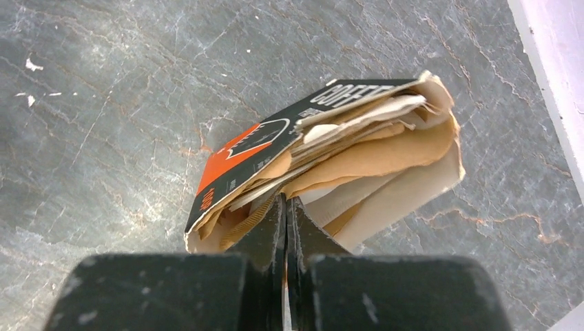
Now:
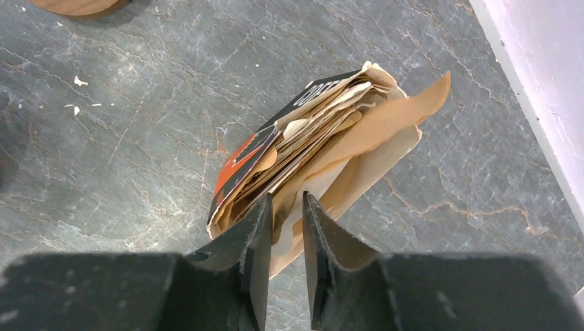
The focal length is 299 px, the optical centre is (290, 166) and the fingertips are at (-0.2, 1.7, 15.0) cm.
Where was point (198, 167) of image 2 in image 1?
[179, 168]
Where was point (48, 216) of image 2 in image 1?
[3, 222]
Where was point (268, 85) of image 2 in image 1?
[261, 75]
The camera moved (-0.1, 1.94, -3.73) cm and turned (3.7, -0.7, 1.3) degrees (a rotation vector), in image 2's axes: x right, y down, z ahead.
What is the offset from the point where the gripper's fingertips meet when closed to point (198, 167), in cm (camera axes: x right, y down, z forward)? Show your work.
In image 1: (179, 168)
Lens distortion: small
Without the rotation = (179, 168) rotated by (-3.7, 0.7, -1.3) degrees = (183, 190)
Shift in y = 190 − 167 = 23 px
Pixels from centre = 190 − 166 = 24 px
Depth = (focal length × move down − pixels from centre × move ahead) ÷ shift = (299 × 1.94 − 24 × (-3.73)) ÷ 23 = (580.06 − (-89.52)) ÷ 23 = 669.58 ÷ 23 = 29.1 cm
Right of the camera = (x − centre x) × depth ÷ focal length = (198 − 290) × 29.1 ÷ 299 = -9.0 cm
Down from the camera = (y − centre y) × depth ÷ focal length = (167 − 166) × 29.1 ÷ 299 = 0.1 cm
From the fingertips = (right, down, depth) − fingertips = (-9.0, 0.1, 29.1) − (-0.2, 1.7, 15.0) = (-8.8, -1.6, 14.1) cm
Would the fingertips close on that exact spot? no
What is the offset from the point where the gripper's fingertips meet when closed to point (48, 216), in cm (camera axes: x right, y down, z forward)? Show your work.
In image 1: (3, 222)
Lens distortion: small
Without the rotation = (3, 222) rotated by (-3.7, 0.7, -1.3) degrees = (7, 248)
Shift in x = 7 − 48 = -41 px
Pixels from centre = 7 − 290 = -283 px
Depth = (focal length × move right − pixels from centre × move ahead) ÷ shift = (299 × (-0.1) − (-283) × (-3.73)) ÷ (-41) = (-29.9 − 1055.59) ÷ (-41) = -1085.49 ÷ (-41) = 26.5 cm
Right of the camera ≈ -21.7 cm
Down from the camera ≈ 4.5 cm
From the fingertips = (right, down, depth) − fingertips = (-21.7, 4.5, 26.5) − (-0.2, 1.7, 15.0) = (-21.5, 2.8, 11.5) cm
Would the fingertips close on that exact spot? no
